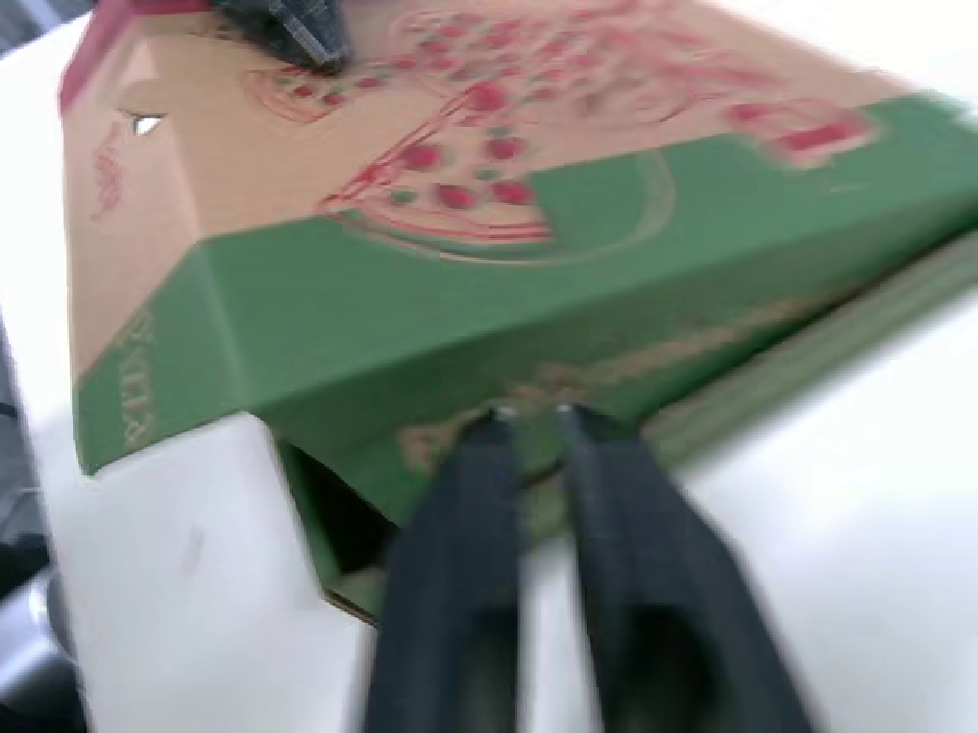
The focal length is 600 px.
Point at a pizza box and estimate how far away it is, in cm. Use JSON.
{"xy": [544, 205], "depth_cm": 12.9}
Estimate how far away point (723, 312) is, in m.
0.134
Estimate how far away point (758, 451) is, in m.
0.173
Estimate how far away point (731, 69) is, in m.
0.185
